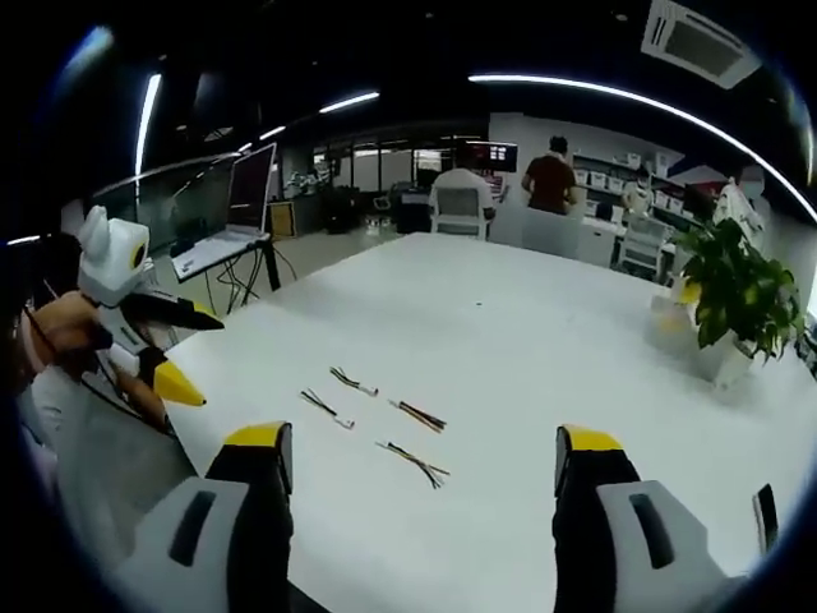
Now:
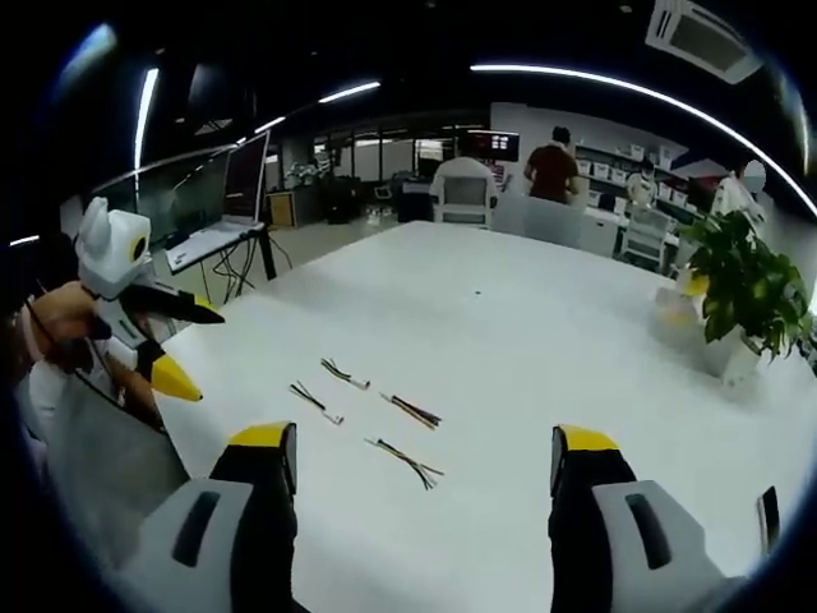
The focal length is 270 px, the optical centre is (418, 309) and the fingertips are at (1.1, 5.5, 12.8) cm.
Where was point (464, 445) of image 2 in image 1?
[468, 448]
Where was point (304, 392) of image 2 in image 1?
[315, 399]
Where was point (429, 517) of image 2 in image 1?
[434, 518]
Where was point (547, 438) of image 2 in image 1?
[550, 439]
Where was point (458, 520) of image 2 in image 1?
[464, 517]
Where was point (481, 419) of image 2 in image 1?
[484, 423]
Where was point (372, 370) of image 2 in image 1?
[379, 378]
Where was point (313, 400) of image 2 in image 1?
[324, 406]
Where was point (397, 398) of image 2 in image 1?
[405, 404]
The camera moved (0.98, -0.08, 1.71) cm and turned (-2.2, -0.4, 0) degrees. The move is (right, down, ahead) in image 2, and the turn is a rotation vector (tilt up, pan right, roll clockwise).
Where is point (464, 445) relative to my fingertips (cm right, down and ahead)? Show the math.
In image 1: (468, 448)
Lens distortion: too large to triangulate
Depth by eye: about 26.4 cm
Right of the camera: about 5.0 cm
Down from the camera: about 14.7 cm
Offset = (right, down, depth) - fingertips = (5.0, 14.7, 26.4) - (1.1, 5.5, 12.8) = (3.9, 9.2, 13.6) cm
Between the fingers? no
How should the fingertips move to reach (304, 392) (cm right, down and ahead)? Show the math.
In image 1: (315, 399)
Lens distortion: too large to triangulate
Depth by eye: about 32.5 cm
Right of the camera: about -15.1 cm
Down from the camera: about 11.0 cm
Offset = (right, down, depth) - fingertips = (-15.1, 11.0, 32.5) - (1.1, 5.5, 12.8) = (-16.2, 5.5, 19.7) cm
Between the fingers? no
